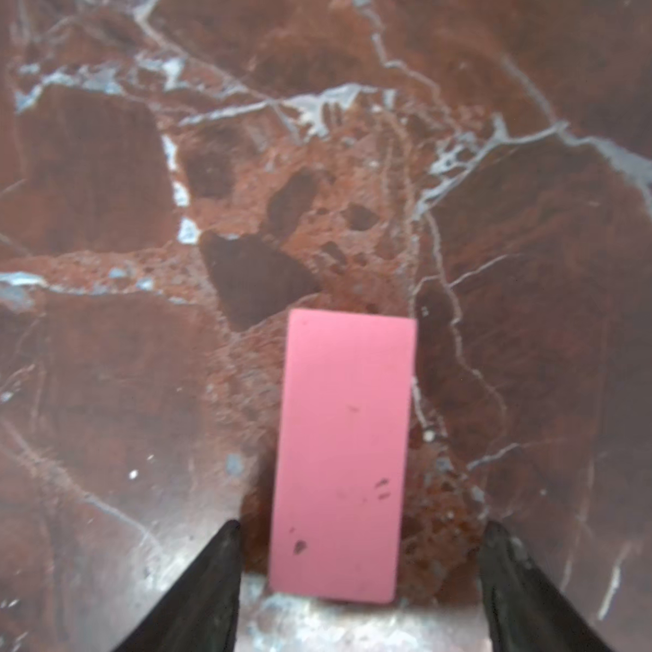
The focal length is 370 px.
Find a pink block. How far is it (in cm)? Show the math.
Pixel: (351, 355)
Edge pixels: (278, 451), (404, 461)
Apparent span = sqrt((404 - 278)^2 + (461 - 451)^2) = 126 px
Actual span ≈ 2.9 cm
Depth = focal length * actual span / apparent span = 370 * 2.9 / 126 = 8.5 cm
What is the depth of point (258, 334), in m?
0.098
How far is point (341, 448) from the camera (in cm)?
8.4
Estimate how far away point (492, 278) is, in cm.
9.7
